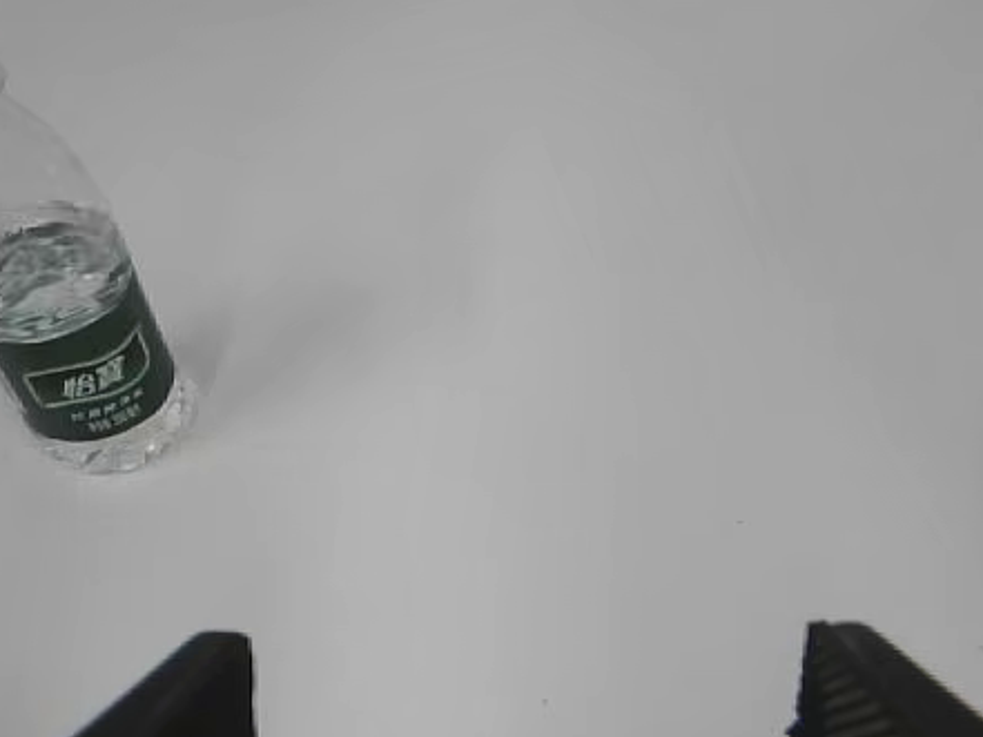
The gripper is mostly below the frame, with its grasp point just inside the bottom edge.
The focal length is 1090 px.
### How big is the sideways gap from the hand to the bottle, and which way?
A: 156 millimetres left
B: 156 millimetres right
A

